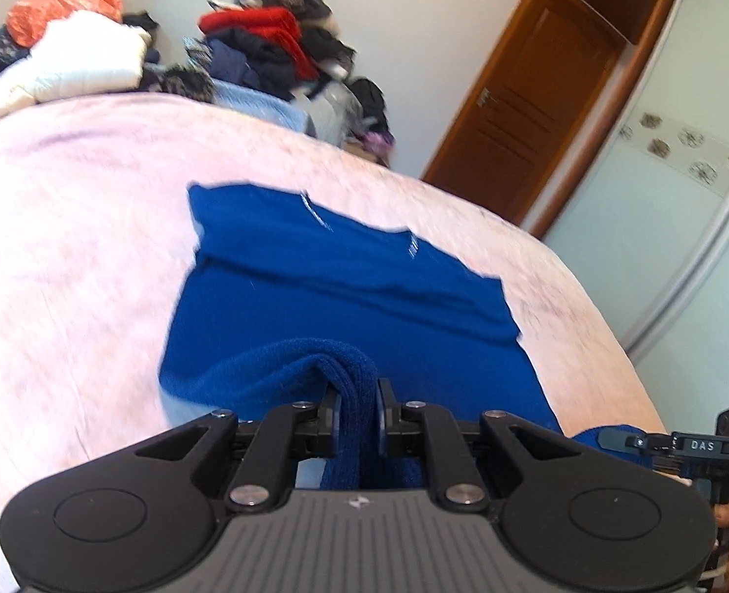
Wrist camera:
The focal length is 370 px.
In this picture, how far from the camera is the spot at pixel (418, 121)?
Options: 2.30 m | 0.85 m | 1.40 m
2.30 m
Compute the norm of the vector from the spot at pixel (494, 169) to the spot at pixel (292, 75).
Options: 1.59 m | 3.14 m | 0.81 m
1.59 m
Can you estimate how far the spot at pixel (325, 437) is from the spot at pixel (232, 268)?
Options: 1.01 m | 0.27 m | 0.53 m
0.27 m
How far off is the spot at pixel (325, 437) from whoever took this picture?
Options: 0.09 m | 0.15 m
0.09 m
